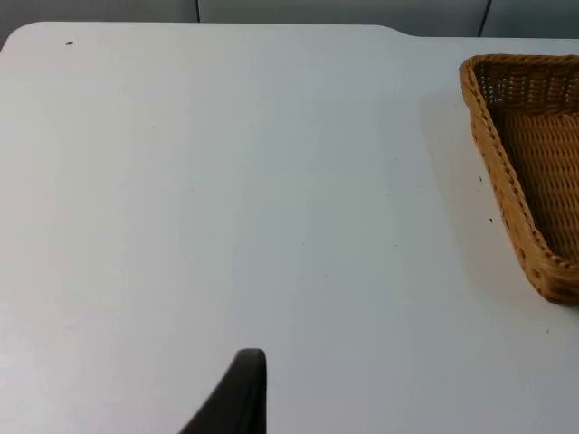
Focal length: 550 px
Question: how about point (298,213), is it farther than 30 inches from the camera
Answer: no

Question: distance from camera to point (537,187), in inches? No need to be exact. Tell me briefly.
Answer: Approximately 21 inches.

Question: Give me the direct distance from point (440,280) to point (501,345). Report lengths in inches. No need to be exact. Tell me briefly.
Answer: Best guess: 3 inches.

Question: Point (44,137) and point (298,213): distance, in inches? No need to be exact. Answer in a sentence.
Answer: I get 11 inches.

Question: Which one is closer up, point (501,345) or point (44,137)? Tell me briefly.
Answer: Going with point (501,345).

